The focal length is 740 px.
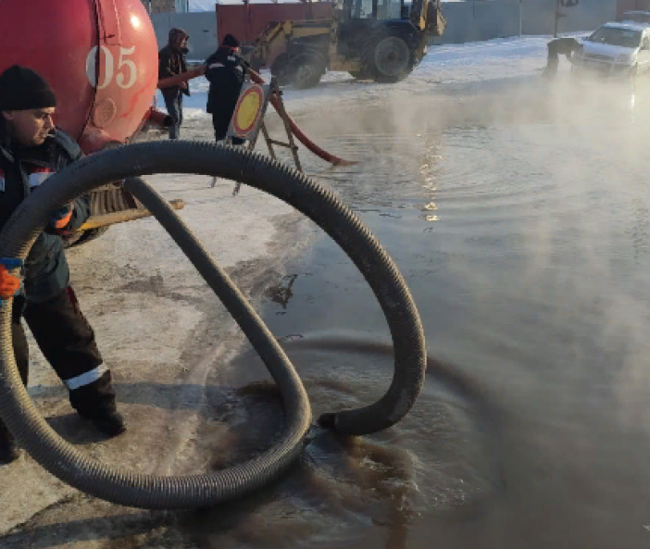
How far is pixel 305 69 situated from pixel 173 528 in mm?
17871

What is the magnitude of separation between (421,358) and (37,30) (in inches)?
124

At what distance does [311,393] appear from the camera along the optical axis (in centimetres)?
392

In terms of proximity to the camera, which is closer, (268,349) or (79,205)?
(79,205)

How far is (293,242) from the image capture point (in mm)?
6286

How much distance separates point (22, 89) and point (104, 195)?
99.5 inches

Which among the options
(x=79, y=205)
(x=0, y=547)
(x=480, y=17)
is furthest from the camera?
(x=480, y=17)

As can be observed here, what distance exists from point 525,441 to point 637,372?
97cm

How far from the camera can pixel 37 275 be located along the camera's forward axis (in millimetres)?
3117

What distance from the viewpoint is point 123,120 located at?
5.22m

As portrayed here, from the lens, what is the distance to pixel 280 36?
786 inches

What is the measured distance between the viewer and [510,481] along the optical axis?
10.3ft

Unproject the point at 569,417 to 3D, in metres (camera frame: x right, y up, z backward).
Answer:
(1.19, -0.69, -3.61)

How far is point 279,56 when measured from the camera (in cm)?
1981

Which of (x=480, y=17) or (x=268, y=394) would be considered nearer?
(x=268, y=394)

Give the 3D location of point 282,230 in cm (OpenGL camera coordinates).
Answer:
(-38, 40, -661)

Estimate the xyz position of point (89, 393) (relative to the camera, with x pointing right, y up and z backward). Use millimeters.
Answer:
(-1082, -544, -3342)

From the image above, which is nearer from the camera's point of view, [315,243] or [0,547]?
[0,547]

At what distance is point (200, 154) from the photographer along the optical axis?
2.79 meters

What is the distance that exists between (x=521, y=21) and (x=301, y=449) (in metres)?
32.9

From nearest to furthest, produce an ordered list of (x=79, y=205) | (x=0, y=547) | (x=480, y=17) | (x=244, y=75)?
(x=0, y=547) → (x=79, y=205) → (x=244, y=75) → (x=480, y=17)

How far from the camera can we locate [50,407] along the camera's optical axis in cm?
364

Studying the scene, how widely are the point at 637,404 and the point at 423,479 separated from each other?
128cm
